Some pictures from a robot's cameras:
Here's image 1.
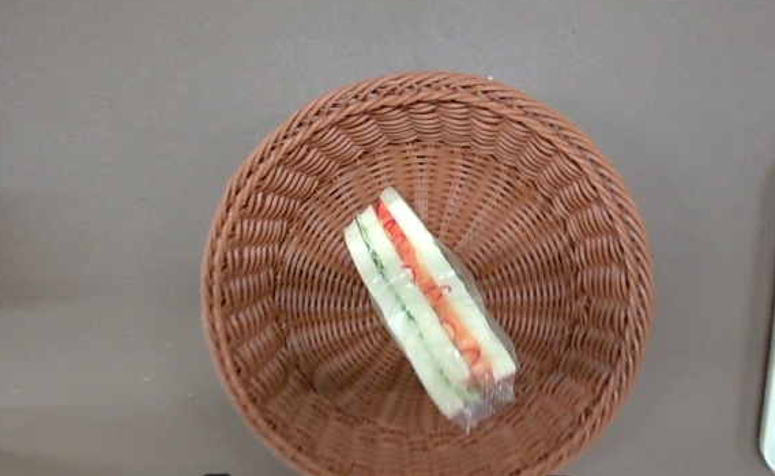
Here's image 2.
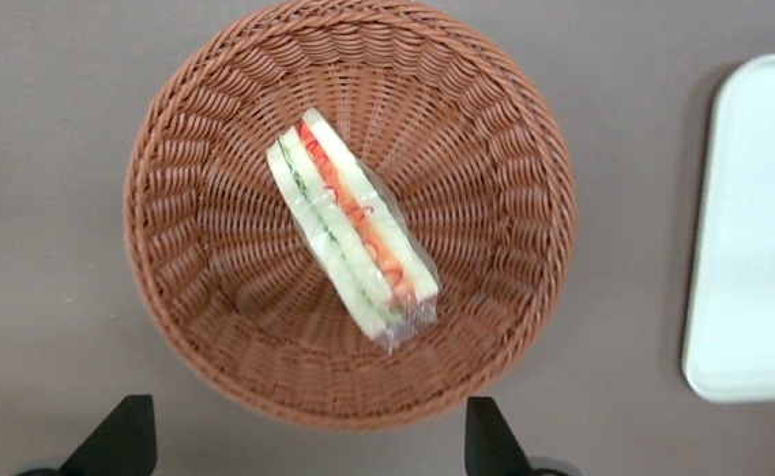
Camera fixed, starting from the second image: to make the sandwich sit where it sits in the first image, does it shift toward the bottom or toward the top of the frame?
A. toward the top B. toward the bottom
B
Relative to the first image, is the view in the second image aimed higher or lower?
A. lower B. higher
A
